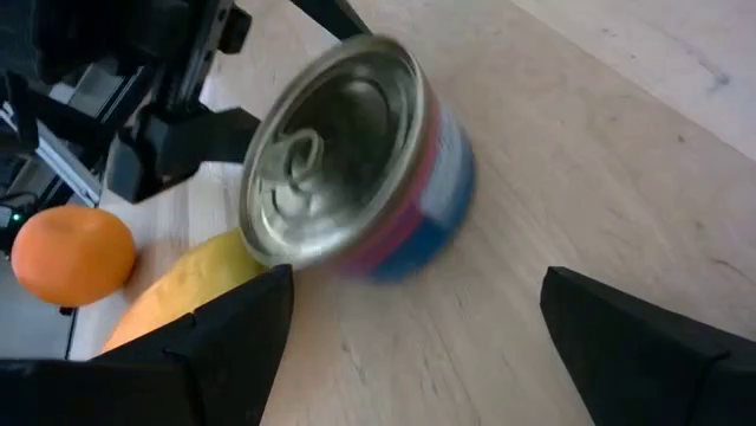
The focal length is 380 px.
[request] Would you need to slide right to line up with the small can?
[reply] No.
